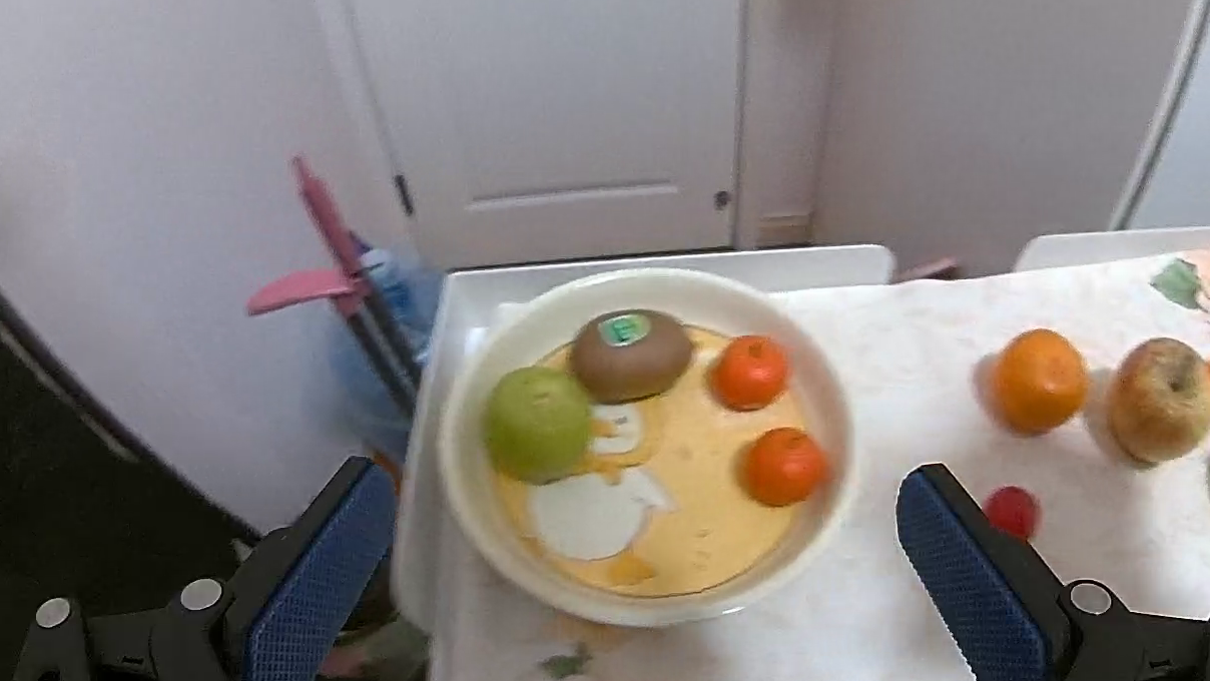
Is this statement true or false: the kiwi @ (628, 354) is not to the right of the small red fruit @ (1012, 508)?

True

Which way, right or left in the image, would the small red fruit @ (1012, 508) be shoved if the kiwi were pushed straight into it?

Right

